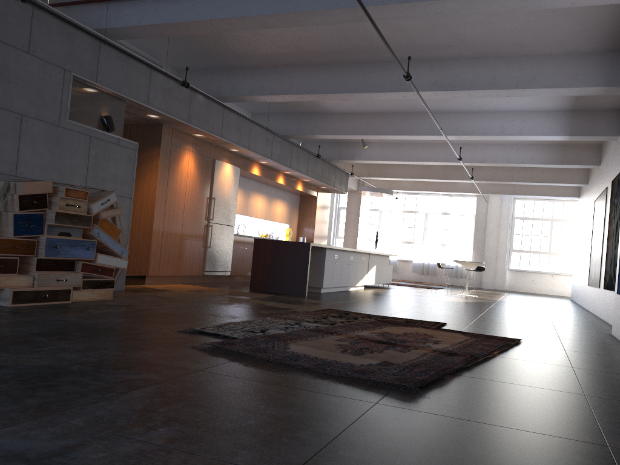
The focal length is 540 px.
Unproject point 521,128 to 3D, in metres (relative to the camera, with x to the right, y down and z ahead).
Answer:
(3.74, -2.30, 10.67)

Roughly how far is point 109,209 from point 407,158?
31.2 ft

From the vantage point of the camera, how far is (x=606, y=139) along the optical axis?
10.4 metres

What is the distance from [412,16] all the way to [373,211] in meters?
17.8

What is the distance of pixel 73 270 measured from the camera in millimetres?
5977

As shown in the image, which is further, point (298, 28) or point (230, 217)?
point (230, 217)

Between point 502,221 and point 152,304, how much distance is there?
17.8m

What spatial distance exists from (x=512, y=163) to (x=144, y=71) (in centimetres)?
924

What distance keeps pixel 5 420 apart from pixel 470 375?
112 inches

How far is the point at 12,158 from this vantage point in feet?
19.5

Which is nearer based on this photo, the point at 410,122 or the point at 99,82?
the point at 99,82

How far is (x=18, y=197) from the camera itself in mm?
5292

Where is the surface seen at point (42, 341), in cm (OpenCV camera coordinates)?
(-198, 67, 366)

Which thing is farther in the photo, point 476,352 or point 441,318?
point 441,318

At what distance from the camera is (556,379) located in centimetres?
391

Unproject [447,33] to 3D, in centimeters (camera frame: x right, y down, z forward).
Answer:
(158, -292, 743)

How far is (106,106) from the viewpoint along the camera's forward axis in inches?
287

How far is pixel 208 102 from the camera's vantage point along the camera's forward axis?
933 centimetres

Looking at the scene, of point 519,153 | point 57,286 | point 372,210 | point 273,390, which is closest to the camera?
point 273,390

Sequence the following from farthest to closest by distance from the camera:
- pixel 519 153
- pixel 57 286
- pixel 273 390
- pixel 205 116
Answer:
1. pixel 519 153
2. pixel 205 116
3. pixel 57 286
4. pixel 273 390

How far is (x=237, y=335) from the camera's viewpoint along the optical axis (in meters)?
4.53

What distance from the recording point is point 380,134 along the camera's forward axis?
11.7 metres

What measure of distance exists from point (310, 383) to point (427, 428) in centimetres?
87
